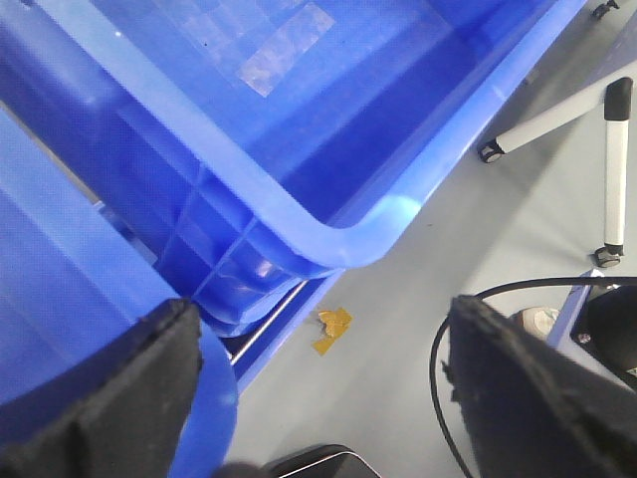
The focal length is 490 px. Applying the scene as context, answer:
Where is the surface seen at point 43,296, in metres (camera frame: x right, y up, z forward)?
(-0.093, -0.027, 0.166)

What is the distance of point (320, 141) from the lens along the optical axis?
15.99 inches

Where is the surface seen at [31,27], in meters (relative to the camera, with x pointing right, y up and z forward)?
(-0.103, 0.068, 0.176)

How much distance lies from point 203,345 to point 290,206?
5.6cm

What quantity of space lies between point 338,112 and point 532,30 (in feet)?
0.575

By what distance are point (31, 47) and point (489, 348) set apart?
0.182 meters

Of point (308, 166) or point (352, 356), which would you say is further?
point (352, 356)

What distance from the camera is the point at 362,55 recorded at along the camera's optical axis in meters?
0.472

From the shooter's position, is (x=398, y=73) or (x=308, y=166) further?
(x=398, y=73)

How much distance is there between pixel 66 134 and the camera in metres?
0.207

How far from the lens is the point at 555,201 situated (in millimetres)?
1473

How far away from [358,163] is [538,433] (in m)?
0.343

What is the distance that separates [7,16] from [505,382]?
0.198 m

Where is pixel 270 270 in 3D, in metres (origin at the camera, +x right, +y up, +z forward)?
(-0.022, -0.024, 0.216)

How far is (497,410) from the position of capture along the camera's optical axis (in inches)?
3.62

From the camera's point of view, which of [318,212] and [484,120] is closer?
[484,120]

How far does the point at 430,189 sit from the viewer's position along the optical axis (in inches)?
8.12

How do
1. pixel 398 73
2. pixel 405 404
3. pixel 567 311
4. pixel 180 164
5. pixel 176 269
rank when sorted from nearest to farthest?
pixel 180 164, pixel 176 269, pixel 567 311, pixel 398 73, pixel 405 404

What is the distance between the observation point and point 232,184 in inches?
6.64

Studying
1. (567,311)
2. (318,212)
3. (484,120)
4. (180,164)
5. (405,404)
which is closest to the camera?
(180,164)

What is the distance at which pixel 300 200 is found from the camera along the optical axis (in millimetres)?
374

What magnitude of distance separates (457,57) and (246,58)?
24.7 cm

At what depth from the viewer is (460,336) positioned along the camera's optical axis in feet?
0.351
